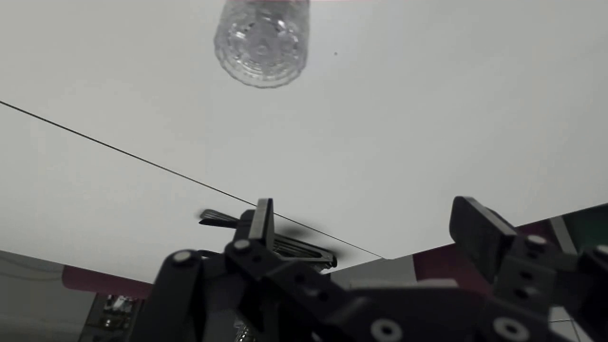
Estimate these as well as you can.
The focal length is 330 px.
The camera is separated from the spot at (x=182, y=194) by 55.0 cm.
The direct distance between the spot at (x=501, y=142) and the spot at (x=182, y=194) works out to 47.6 cm.
From the viewpoint, the spot at (x=501, y=142) is farther than the spot at (x=593, y=37) by approximately 12.0 cm.
The z-distance from the camera to the spot at (x=460, y=66) is 30.8 cm.
From the lens, the spot at (x=32, y=216) is about 66.6 cm away.
The camera is separated from the spot at (x=598, y=252) by 10.6 cm.
Seen from the camera, the spot at (x=53, y=33) lies at a depth of 30.5 cm.
